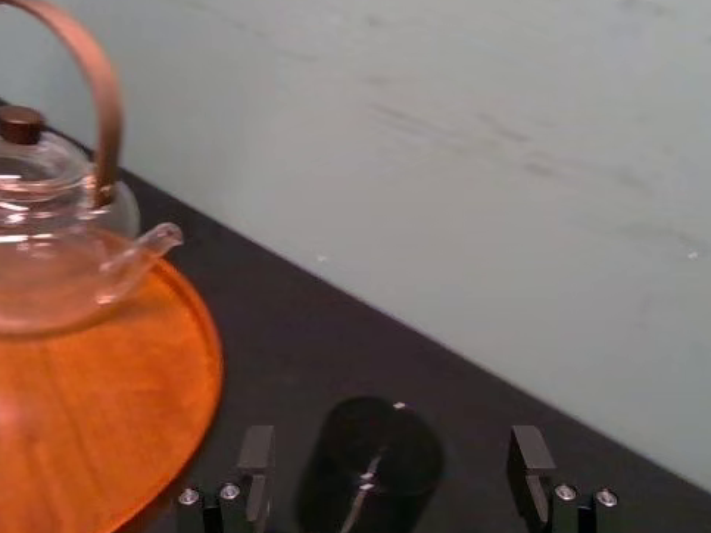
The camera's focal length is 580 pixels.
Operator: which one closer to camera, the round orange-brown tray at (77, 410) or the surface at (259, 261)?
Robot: the round orange-brown tray at (77, 410)
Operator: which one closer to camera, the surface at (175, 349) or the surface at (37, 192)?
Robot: the surface at (37, 192)
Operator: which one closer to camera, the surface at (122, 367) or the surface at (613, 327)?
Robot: the surface at (122, 367)
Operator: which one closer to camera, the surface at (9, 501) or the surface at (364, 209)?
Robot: the surface at (9, 501)
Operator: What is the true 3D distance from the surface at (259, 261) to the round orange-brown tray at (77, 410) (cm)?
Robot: 23.1 cm
